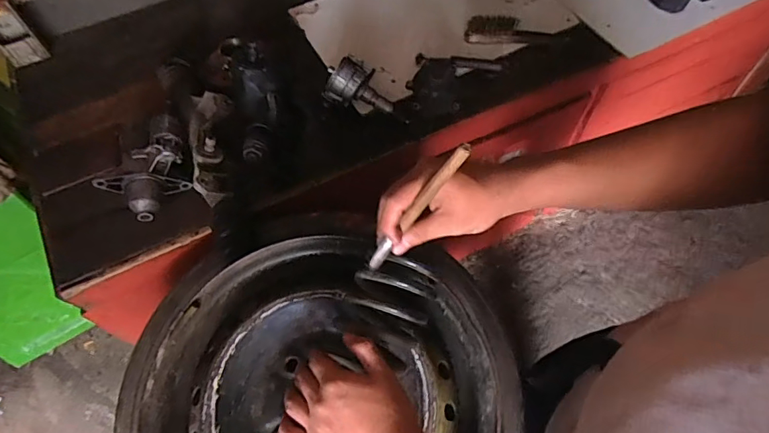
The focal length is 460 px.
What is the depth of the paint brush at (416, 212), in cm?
39.9
